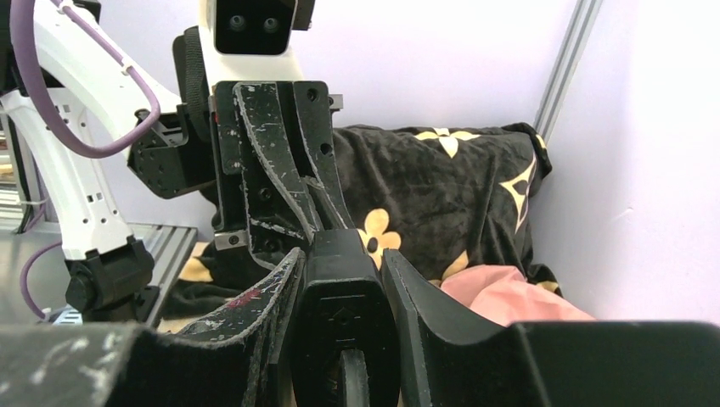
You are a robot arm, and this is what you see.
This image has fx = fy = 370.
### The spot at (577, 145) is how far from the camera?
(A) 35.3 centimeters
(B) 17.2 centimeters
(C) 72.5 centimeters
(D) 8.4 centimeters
C

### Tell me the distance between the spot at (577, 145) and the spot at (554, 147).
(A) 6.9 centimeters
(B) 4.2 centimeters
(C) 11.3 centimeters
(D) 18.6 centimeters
A

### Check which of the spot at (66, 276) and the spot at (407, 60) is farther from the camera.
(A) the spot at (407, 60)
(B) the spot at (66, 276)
A

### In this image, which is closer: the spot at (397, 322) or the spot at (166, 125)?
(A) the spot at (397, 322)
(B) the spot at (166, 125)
A

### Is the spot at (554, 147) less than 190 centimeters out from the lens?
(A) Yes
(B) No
A

